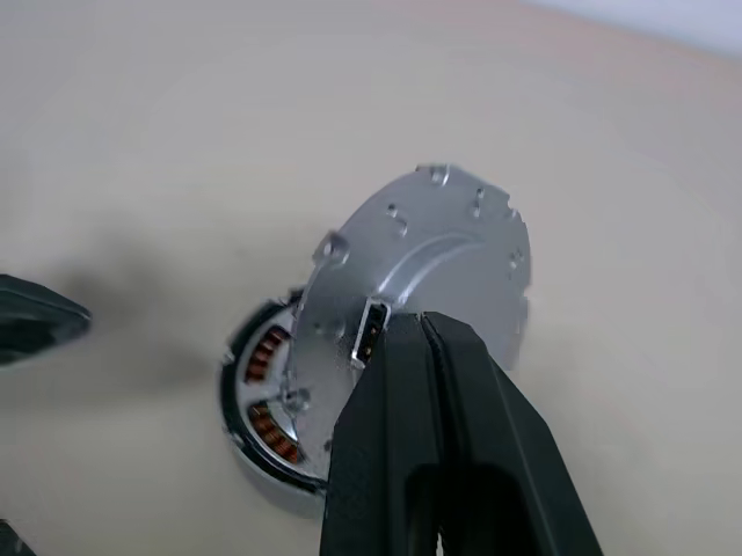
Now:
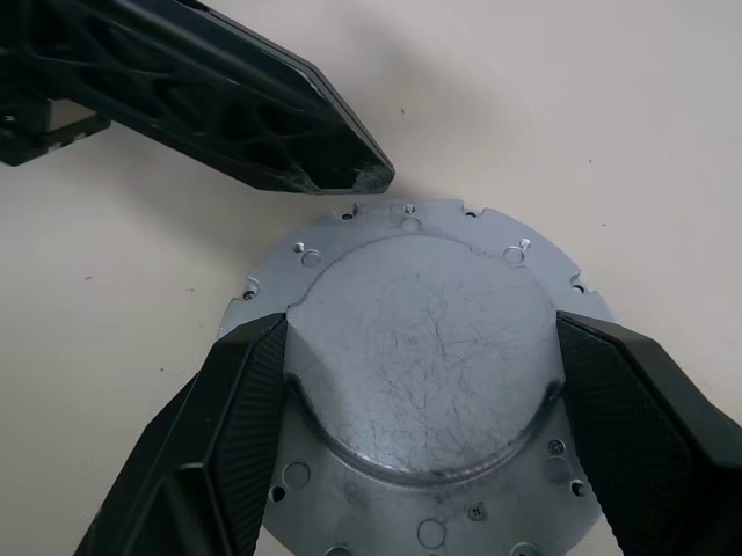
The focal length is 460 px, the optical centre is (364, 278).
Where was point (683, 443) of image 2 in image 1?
on the gripper
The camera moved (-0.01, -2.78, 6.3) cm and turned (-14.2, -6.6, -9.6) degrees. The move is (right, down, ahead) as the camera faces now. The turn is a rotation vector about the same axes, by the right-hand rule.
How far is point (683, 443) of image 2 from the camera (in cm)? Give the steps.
In image 1: it moves with the camera, so can't triangulate
Depth: about 5.8 cm
